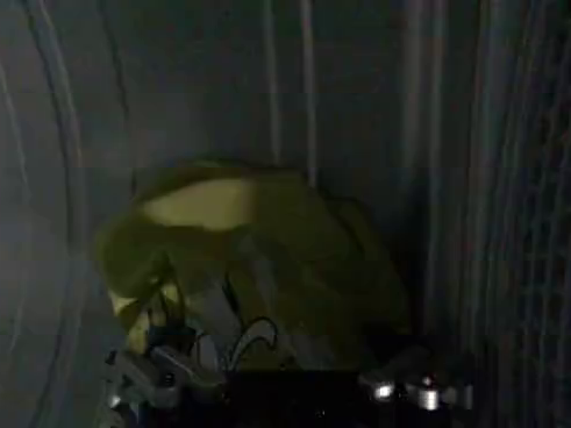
Work out how far the surface at (45, 125) is from the camera's viewpoint. In inches, please. Roughly is fine.
9 inches
In three-dimensional space, how far apart are the surface at (285, 152) and the surface at (78, 94), in inches? Roughly is fine.
5 inches
How far is the surface at (64, 213) from where the picture was taken, in inches? Roughly is fine.
10 inches
Work out how far the surface at (47, 166) is from the camera's viewpoint. In inches, please. Roughly is fine.
9 inches
In three-dimensional space, how far apart are the surface at (111, 43) and the surface at (45, 125), in inches? Roughly is fine.
3 inches
Work out how far the surface at (285, 152) is from the camera's viewpoint. In inches, please. Roughly is fine.
9 inches
